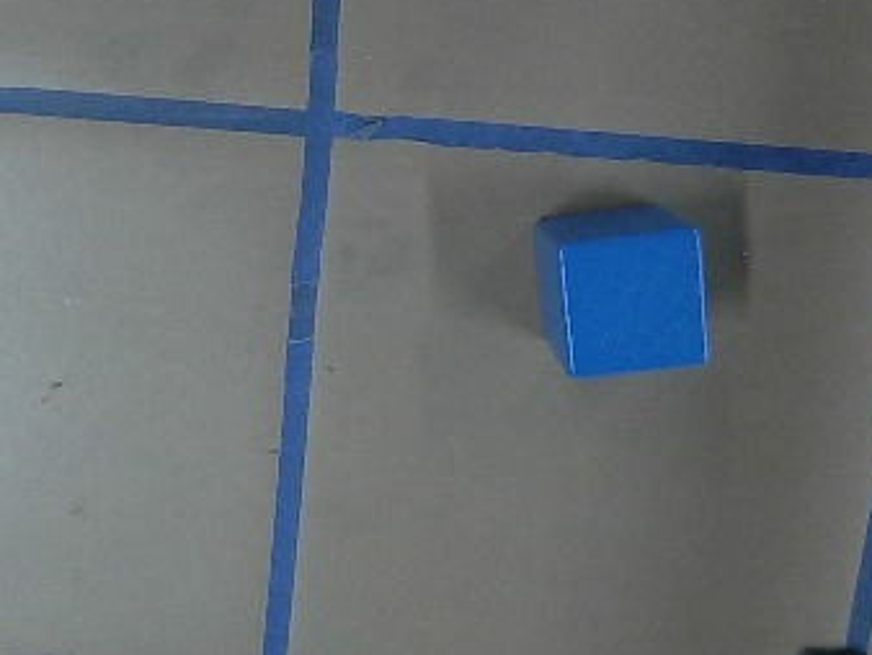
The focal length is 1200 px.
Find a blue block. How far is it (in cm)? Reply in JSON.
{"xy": [620, 269], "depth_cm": 40.7}
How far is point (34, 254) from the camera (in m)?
0.454
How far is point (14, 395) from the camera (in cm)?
46.4
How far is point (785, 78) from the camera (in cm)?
44.5
